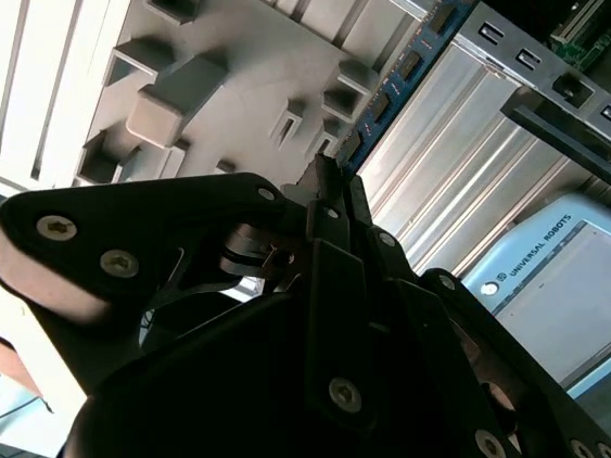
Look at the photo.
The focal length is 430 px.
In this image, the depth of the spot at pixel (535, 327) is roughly 0.480m.
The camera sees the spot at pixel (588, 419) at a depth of 0.094m.
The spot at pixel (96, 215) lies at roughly 0.082m from the camera.
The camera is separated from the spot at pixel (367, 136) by 0.161m.
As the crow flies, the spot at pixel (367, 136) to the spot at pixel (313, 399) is 0.116m.
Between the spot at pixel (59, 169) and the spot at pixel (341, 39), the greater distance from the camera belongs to the spot at pixel (59, 169).
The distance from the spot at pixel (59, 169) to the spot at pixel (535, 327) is 0.534m.
